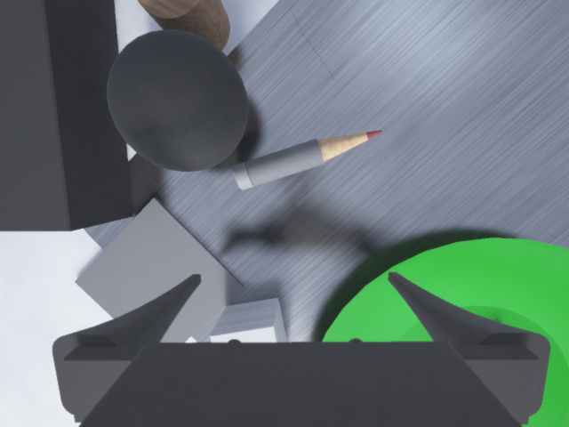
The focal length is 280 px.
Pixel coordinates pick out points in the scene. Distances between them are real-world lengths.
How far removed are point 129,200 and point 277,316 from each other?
0.401 ft

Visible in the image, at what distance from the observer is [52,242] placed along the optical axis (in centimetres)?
19.3

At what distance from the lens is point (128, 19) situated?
0.17m

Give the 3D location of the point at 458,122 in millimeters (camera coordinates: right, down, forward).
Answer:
(106, -56, 170)

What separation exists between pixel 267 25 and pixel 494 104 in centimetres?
14.5

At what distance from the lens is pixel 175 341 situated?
0.20 m

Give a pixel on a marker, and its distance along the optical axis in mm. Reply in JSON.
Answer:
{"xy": [295, 159], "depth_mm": 161}

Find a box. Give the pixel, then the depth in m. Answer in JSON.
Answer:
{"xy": [59, 117], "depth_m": 0.129}

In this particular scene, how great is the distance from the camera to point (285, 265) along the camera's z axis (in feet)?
0.61

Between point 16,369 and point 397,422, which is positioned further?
point 16,369

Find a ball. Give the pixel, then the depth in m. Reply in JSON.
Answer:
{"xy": [177, 100], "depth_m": 0.113}

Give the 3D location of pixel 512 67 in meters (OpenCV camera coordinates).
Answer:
(0.135, -0.086, 0.164)

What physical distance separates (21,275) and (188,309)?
0.12 m

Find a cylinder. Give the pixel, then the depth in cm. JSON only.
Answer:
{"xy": [192, 18], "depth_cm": 13.2}

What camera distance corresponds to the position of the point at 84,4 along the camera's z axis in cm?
14.5

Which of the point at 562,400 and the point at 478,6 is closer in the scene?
the point at 478,6

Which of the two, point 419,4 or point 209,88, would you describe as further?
point 419,4

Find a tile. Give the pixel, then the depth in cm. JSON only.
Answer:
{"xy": [156, 269], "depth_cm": 18.8}

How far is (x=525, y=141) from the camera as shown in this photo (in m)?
0.17

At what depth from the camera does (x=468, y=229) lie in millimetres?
178

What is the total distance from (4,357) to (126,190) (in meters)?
0.16

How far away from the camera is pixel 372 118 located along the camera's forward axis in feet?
0.56
